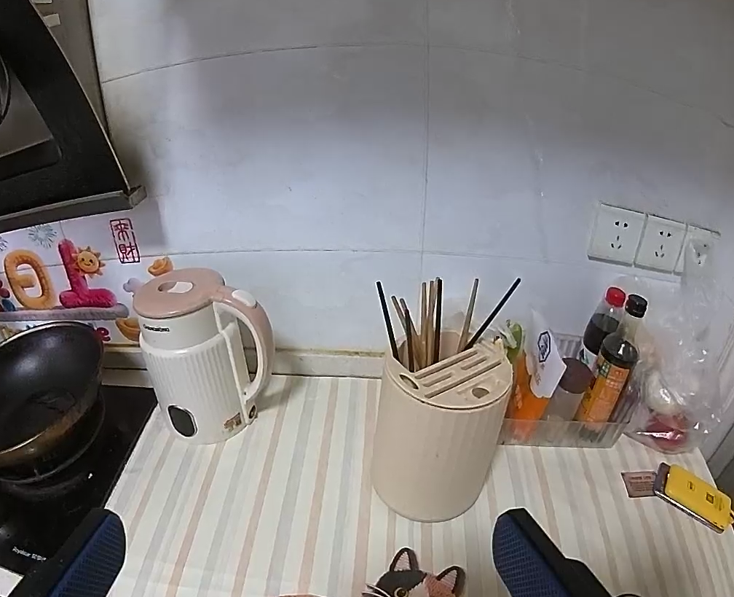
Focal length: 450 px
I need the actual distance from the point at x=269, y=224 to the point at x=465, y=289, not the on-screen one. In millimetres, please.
roughly 305 millimetres

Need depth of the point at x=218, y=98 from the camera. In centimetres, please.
roughly 52.7 centimetres

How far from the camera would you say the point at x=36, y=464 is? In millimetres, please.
roughly 445 millimetres

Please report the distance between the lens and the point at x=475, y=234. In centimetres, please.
roughly 61.9 centimetres

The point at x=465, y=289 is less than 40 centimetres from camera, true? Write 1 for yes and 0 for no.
0

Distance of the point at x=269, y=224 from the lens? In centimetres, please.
roughly 62.5 centimetres

